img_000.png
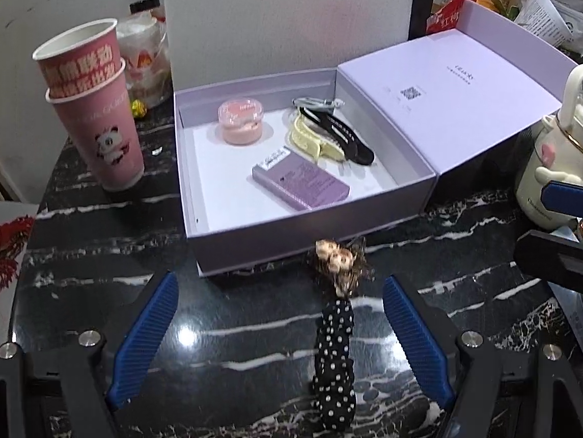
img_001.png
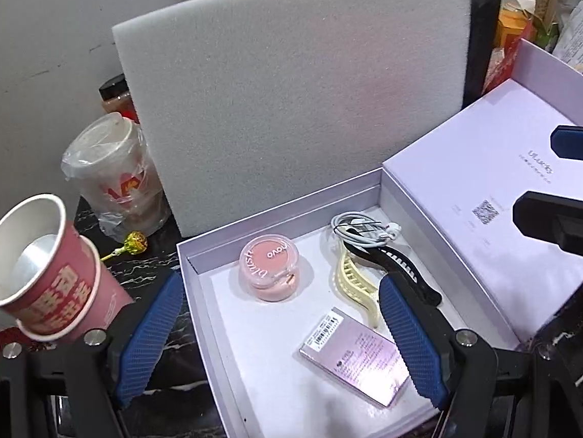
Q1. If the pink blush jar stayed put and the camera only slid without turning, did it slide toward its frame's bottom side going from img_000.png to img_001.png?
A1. no

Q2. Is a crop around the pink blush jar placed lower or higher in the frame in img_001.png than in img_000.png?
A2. lower

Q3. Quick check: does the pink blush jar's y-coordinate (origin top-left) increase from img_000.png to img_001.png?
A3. yes

